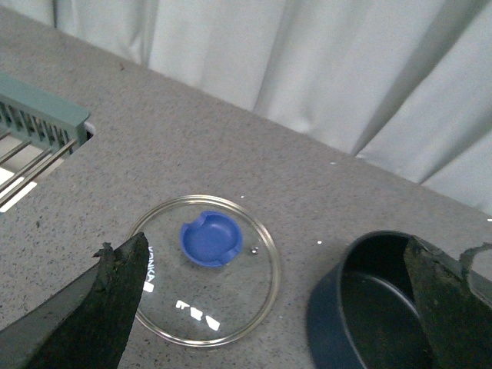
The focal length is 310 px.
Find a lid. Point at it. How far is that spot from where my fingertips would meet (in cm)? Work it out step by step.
Where the fingertips would meet: at (272, 254), depth ~ 10.2 cm
Lid: at (197, 305), depth ~ 30.2 cm
Ahead = object depth - fingertip depth = 30.2 - 10.2 = 20.0 cm
Right of the fingertips ~ -5.7 cm
Down from the fingertips ~ 9.3 cm
Total distance = sqrt(ahead**2 + right**2 + down**2) = sqrt(20.0**2 + (-5.7)**2 + 9.3**2) = 22.8 cm
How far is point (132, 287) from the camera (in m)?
0.086
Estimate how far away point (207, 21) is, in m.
0.453
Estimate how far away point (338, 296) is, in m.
0.253
